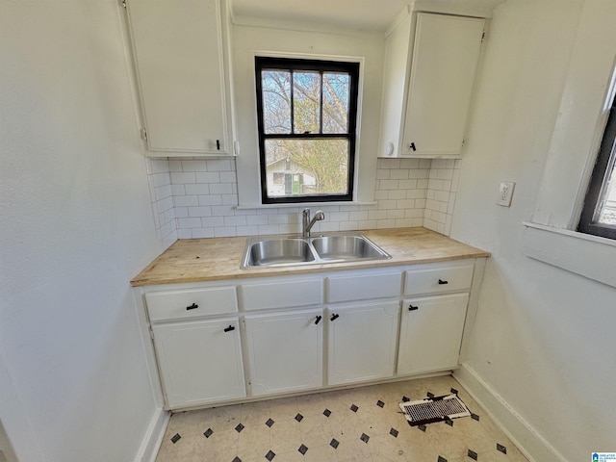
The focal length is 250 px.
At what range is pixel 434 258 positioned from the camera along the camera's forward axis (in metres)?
1.45

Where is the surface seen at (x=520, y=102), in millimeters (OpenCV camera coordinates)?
(1089, -659, 1287)

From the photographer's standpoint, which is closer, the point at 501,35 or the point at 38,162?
the point at 38,162

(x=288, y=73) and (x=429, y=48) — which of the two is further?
(x=288, y=73)

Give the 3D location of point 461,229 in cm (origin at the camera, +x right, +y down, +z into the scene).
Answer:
(104, -1, 170)

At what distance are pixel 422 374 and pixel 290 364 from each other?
943 mm

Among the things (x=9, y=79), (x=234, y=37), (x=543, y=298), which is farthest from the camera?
(x=234, y=37)

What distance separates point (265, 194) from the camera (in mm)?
1841

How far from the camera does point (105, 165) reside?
1036mm

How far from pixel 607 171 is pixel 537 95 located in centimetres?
47

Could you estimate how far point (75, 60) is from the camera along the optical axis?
89 centimetres

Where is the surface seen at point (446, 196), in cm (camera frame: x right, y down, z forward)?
(100, -25, 182)

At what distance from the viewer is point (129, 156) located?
1.21 metres

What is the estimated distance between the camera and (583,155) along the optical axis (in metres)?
1.04

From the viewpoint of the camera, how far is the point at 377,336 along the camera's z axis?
153 cm

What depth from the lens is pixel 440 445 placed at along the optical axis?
4.35 feet

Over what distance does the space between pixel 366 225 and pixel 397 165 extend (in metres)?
0.53

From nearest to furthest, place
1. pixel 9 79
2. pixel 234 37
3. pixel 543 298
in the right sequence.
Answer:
pixel 9 79
pixel 543 298
pixel 234 37

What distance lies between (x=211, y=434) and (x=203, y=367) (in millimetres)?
380

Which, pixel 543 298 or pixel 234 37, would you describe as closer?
pixel 543 298

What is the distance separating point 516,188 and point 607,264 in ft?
1.67

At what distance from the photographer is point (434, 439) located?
135 centimetres

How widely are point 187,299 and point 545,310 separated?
1.77 m
